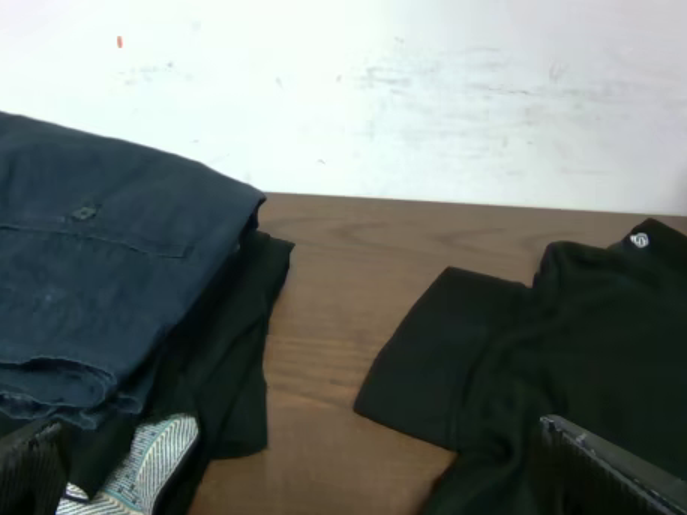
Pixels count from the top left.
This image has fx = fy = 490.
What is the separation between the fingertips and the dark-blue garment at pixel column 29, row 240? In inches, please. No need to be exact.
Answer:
9
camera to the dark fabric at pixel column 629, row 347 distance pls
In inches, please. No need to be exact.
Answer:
15
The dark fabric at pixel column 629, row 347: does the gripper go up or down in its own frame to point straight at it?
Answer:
down
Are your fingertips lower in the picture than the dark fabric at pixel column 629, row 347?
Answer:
yes
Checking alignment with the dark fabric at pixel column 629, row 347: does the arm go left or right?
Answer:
right
